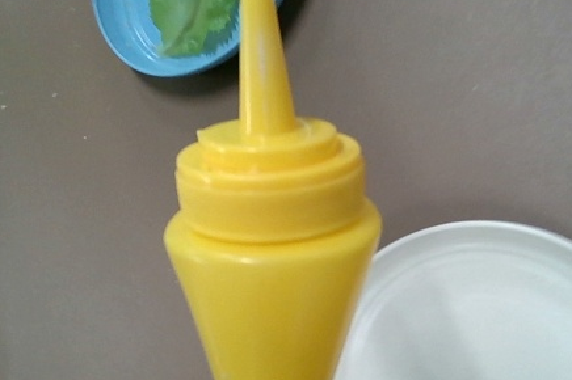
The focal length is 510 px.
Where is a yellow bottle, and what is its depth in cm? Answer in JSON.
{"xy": [270, 237], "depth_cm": 8.5}
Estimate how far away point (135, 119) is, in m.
0.43
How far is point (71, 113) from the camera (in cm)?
46.5
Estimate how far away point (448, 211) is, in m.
0.31
